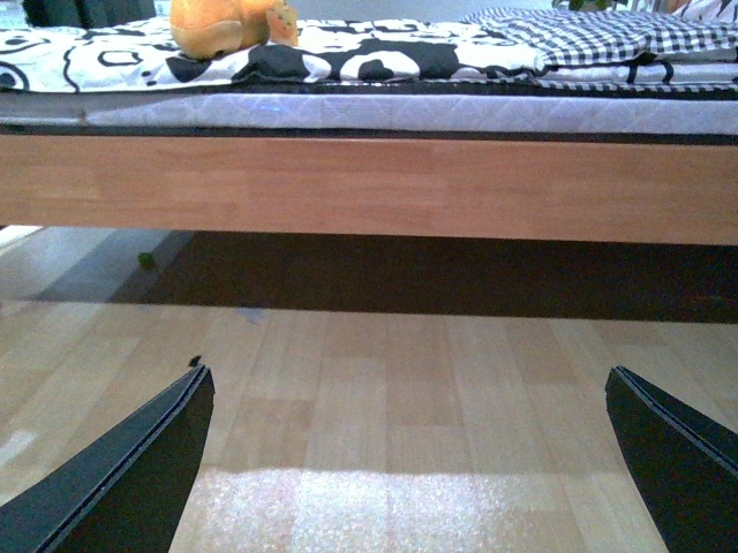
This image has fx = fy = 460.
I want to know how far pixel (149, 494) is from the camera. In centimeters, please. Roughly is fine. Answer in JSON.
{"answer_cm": 8}
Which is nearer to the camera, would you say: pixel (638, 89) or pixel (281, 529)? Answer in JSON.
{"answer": "pixel (281, 529)"}
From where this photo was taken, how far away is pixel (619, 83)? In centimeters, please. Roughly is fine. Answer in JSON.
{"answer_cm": 75}
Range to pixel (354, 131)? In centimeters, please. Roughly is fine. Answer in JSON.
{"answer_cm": 77}
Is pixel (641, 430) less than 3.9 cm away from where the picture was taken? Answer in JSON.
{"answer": false}
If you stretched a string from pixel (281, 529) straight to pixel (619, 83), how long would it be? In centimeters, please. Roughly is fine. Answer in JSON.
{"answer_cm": 86}
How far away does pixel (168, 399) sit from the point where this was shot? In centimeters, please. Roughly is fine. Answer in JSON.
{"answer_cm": 9}
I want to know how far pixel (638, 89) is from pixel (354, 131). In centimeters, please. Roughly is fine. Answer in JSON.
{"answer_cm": 47}
